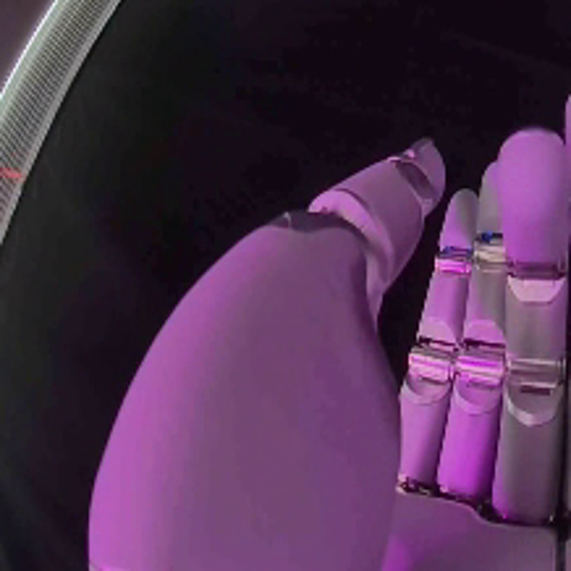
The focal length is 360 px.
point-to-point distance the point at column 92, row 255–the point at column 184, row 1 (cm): 73
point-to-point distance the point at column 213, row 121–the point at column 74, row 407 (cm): 66
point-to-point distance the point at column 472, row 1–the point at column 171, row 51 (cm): 87
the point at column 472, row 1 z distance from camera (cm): 69
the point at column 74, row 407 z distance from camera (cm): 82
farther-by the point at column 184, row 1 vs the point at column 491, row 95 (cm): 44
